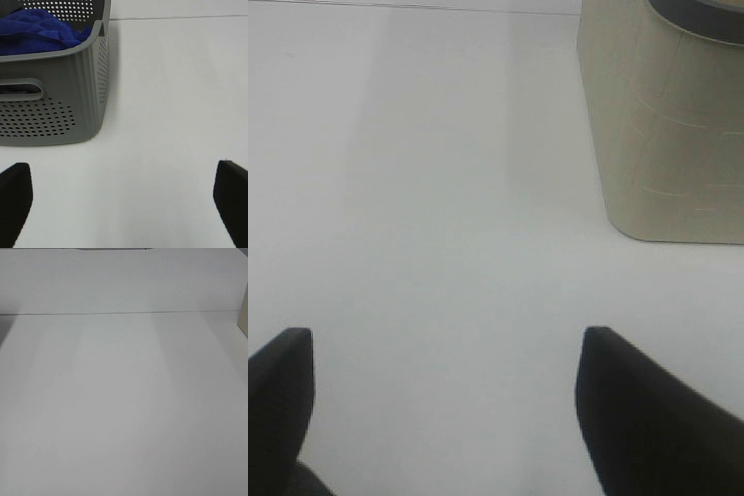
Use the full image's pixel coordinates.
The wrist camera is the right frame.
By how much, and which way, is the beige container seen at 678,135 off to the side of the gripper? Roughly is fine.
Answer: Right 16 cm
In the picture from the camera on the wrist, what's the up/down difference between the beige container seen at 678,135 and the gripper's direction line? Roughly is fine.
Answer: Up 1 cm
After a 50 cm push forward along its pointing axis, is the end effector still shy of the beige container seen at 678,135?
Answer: No
